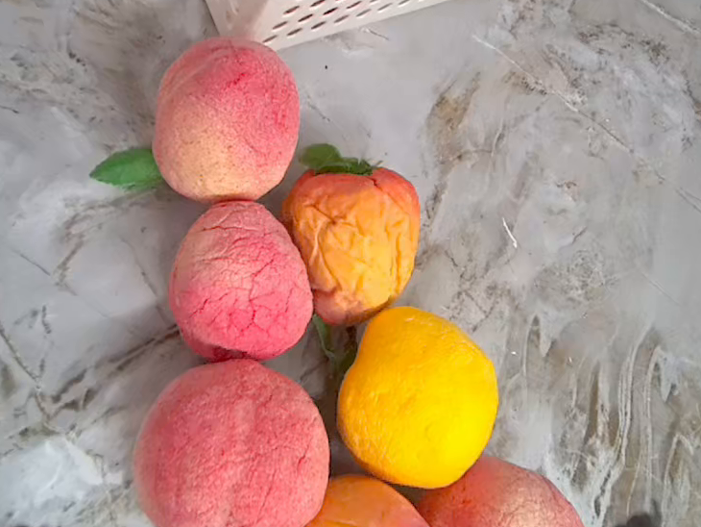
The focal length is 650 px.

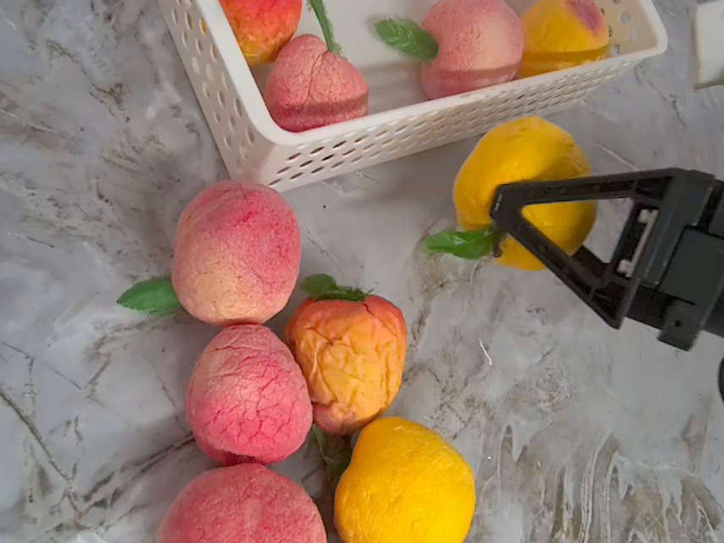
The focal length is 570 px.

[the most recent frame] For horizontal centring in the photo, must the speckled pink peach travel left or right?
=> right
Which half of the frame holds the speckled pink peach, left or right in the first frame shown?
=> left
